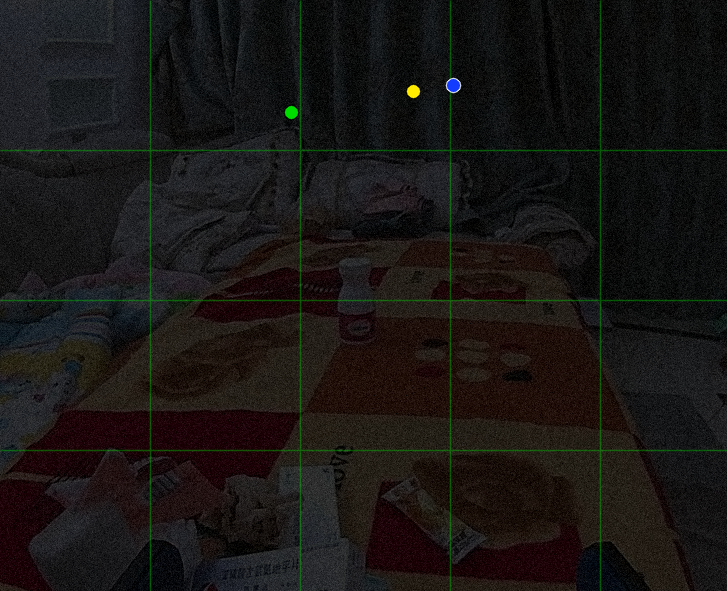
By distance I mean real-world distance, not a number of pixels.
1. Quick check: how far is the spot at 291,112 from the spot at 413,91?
576 mm
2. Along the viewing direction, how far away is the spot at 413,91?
1882 mm
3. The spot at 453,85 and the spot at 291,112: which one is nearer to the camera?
the spot at 453,85
